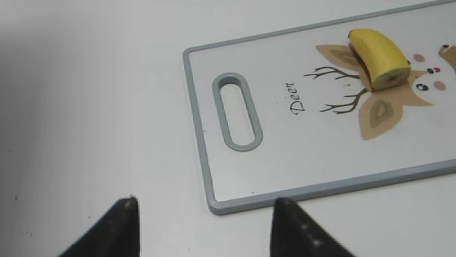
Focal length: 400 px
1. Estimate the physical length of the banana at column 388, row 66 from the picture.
7.2 cm.
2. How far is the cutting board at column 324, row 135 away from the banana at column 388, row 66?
9.6 cm.
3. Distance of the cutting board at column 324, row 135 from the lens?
39.2 cm.
